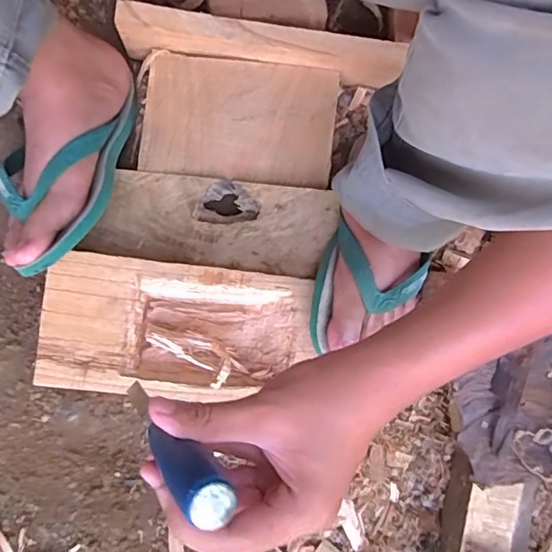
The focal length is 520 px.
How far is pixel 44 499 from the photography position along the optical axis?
46.0cm

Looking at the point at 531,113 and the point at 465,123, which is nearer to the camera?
the point at 531,113

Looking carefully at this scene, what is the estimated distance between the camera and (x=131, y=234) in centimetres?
50.2

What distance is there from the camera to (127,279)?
455 millimetres

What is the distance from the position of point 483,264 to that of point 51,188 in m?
0.35

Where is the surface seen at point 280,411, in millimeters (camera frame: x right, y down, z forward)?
(2, 70, 268)

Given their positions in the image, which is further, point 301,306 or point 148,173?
point 148,173

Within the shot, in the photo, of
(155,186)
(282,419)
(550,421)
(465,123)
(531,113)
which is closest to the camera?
(531,113)

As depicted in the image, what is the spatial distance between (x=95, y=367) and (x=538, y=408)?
37.3 cm

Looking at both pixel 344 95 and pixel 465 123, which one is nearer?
pixel 465 123

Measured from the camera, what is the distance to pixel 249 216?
0.51 meters

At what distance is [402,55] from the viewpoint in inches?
20.13

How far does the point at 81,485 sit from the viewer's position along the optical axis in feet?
1.54

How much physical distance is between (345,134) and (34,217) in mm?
321

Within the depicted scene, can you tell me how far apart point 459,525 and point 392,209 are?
10.63 inches

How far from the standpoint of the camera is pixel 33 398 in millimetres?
479

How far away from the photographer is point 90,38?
48.4cm

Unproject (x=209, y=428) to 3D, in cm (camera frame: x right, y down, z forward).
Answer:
(-3.4, 7.9, 26.7)

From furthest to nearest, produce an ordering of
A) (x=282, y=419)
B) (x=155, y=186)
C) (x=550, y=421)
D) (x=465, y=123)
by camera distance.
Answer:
(x=155, y=186) → (x=550, y=421) → (x=282, y=419) → (x=465, y=123)

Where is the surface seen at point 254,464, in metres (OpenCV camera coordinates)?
(-0.013, 0.113, 0.311)

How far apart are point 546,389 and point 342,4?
0.46m

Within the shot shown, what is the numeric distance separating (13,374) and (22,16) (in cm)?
30.6

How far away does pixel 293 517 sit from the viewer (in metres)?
0.25
